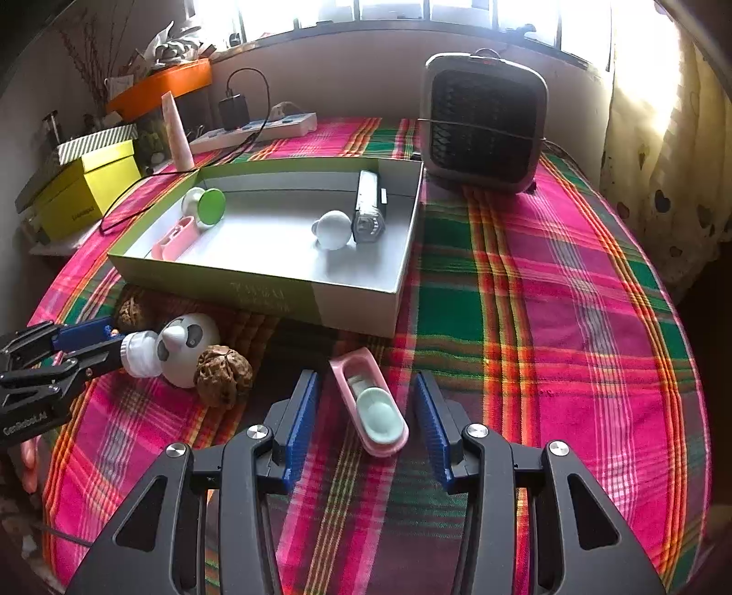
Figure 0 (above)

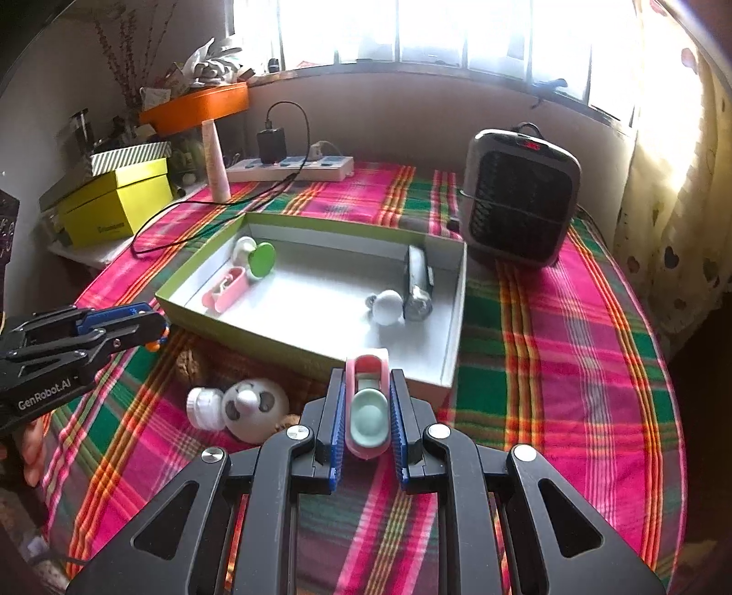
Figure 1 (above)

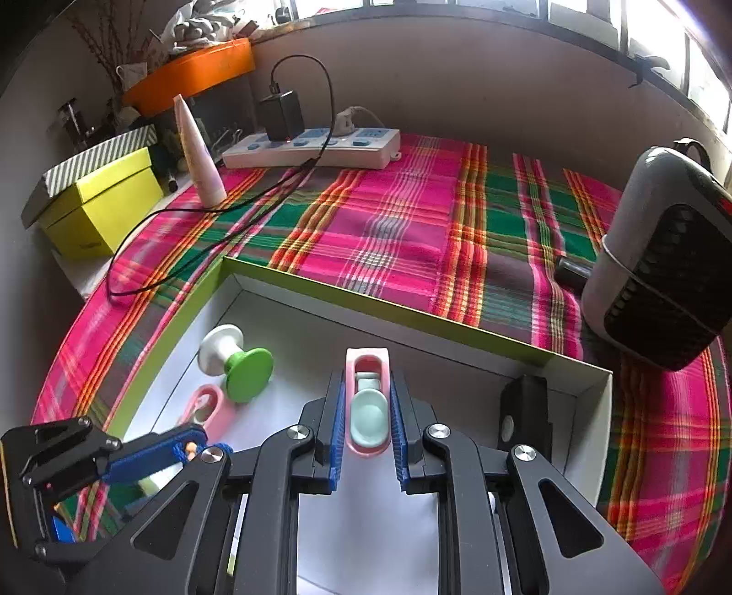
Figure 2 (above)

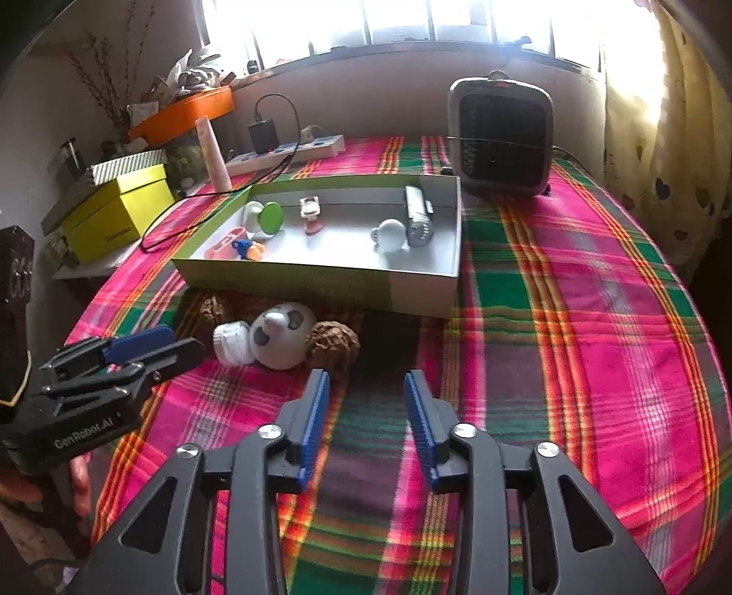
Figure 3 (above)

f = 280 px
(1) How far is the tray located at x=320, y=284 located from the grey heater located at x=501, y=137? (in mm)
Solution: 236
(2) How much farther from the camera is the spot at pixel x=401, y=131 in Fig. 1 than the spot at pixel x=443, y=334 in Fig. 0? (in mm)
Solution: 368
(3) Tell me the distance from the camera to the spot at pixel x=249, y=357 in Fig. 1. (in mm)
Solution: 194
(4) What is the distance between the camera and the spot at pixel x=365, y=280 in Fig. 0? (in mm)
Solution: 169
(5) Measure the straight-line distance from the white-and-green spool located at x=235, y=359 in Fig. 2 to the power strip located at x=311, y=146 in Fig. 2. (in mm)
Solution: 273
